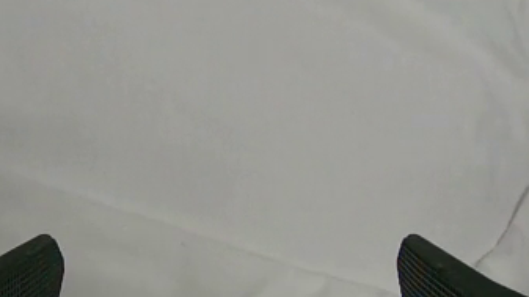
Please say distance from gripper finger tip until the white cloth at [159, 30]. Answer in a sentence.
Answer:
The separation between the fingertips and the white cloth at [159, 30] measures 0.133 metres.
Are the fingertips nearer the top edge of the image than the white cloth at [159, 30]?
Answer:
No.
